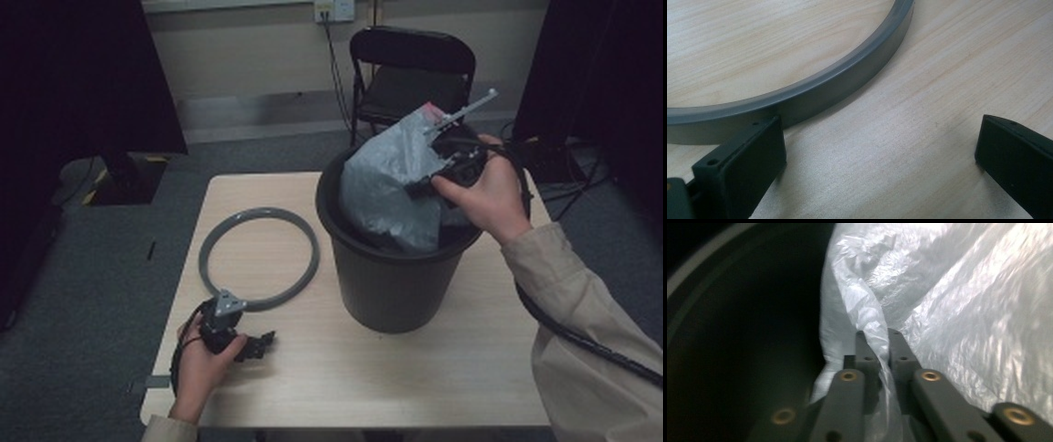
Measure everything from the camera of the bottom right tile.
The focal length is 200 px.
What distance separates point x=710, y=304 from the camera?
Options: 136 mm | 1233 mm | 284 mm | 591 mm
136 mm
